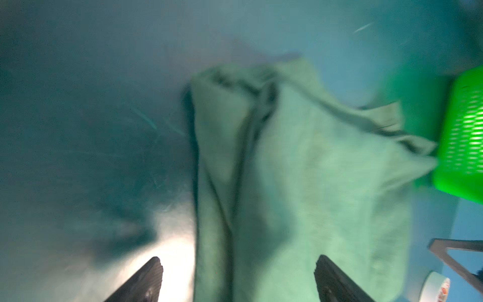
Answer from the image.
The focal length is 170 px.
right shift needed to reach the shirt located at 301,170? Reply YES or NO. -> YES
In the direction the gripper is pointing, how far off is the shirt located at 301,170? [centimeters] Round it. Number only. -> 5
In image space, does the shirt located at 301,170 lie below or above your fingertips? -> above
